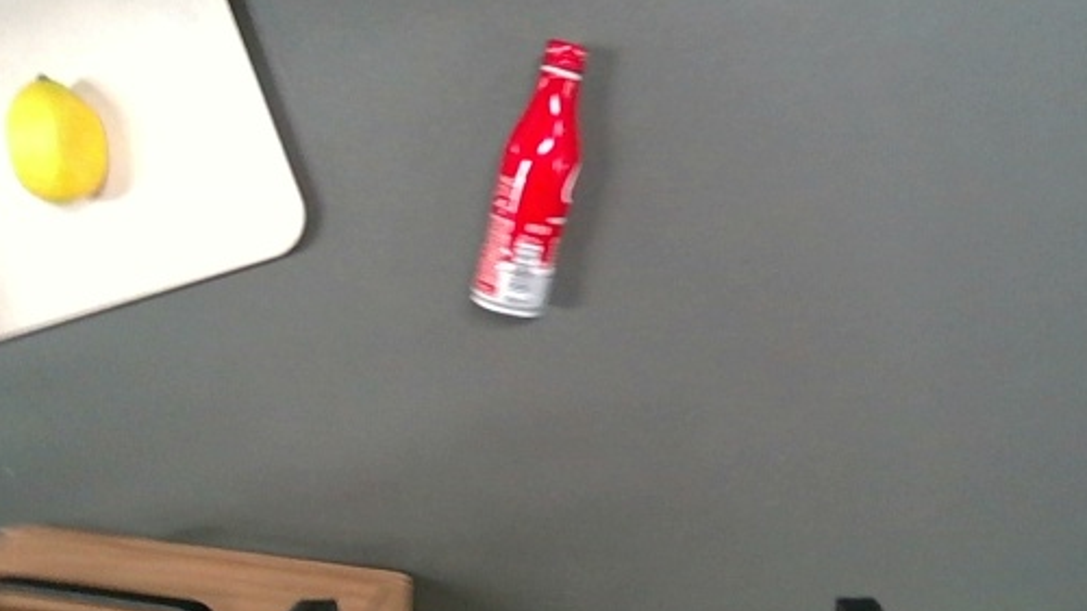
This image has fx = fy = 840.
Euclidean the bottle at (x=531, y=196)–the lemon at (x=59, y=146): 13 inches
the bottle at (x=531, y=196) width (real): 2 inches
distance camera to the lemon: 22 inches
